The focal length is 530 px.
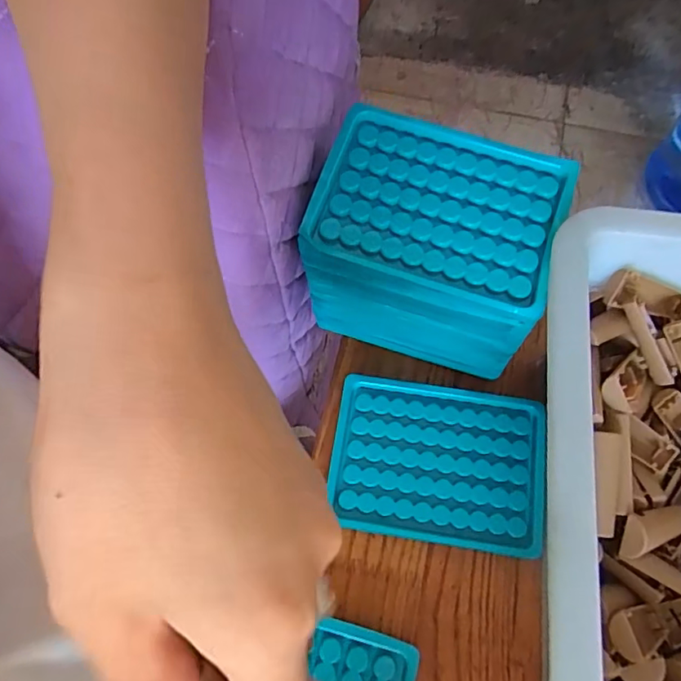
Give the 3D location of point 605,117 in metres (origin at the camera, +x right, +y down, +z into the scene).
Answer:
(0.546, -0.458, 1.065)

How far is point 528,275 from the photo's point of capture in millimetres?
270

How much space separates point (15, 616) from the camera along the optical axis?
0.282m

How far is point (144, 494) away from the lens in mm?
108

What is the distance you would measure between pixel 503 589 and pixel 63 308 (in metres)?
0.300

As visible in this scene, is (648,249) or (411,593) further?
(411,593)

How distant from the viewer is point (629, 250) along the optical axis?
0.891 ft

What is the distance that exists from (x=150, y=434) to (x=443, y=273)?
0.640 feet

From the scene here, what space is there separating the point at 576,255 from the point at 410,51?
1.080 metres

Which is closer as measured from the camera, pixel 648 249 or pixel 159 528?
pixel 159 528

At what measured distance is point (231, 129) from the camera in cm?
21.5

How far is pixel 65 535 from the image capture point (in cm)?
11.1

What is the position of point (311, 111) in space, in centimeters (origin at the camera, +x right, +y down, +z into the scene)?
(-1.5, -12.2, 28.2)

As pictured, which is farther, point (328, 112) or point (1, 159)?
point (328, 112)

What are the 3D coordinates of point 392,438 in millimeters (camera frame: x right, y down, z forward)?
(34, 64, 345)

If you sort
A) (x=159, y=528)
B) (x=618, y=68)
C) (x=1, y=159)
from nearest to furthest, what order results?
(x=159, y=528), (x=1, y=159), (x=618, y=68)

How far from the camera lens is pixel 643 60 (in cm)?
106.3

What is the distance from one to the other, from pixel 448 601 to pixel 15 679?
22.8cm

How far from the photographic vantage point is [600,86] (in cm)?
108.5

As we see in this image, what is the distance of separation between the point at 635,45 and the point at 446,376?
108.1cm

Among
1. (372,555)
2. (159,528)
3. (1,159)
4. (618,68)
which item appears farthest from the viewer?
(618,68)

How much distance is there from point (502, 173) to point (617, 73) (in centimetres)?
103.7

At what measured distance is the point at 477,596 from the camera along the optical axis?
1.036 ft
